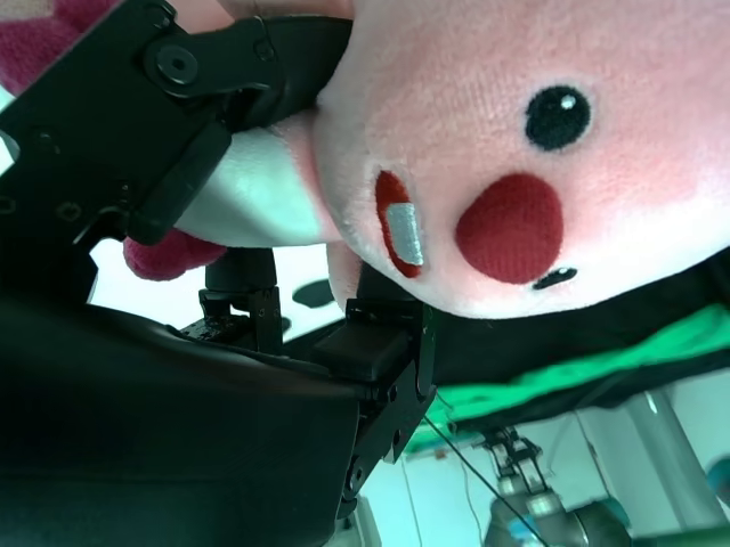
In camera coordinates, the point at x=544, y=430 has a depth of 1.591 m.
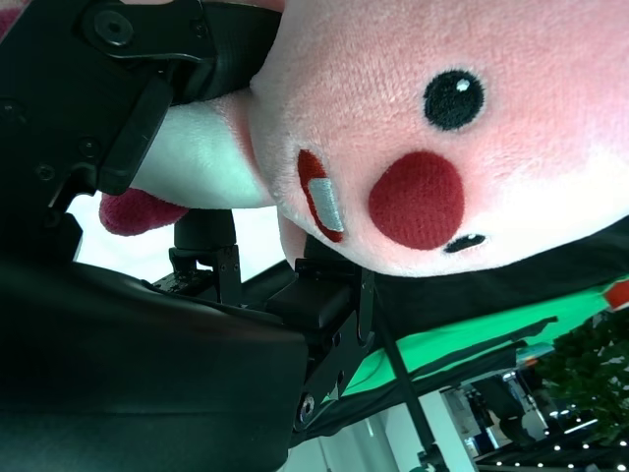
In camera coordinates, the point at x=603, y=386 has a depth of 2.662 m.
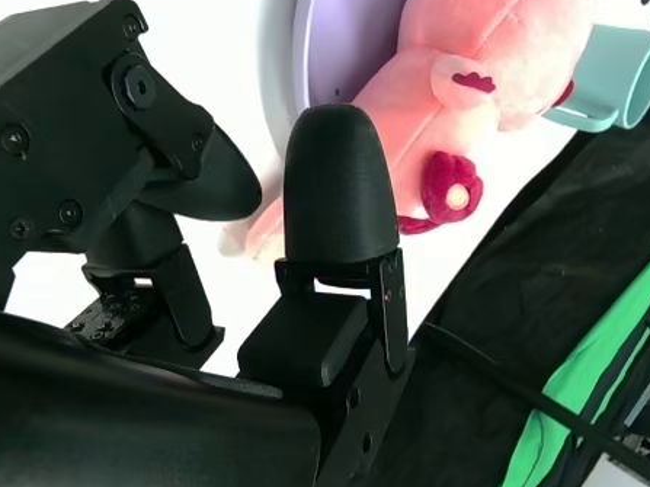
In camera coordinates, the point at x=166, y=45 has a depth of 0.256 m.
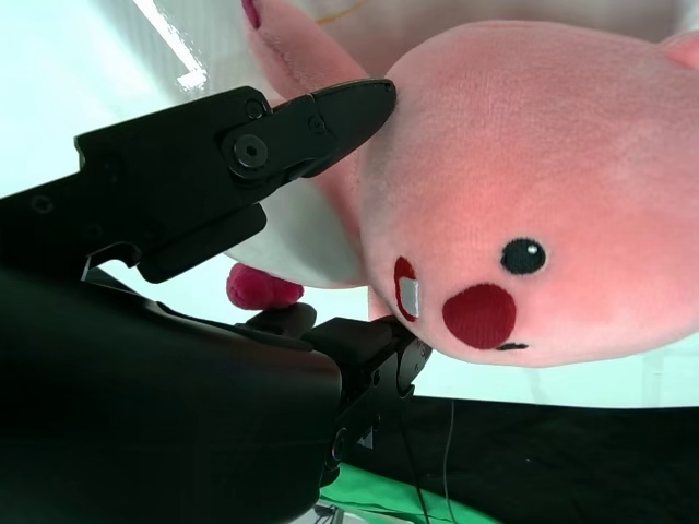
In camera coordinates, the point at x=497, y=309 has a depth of 0.122 m.
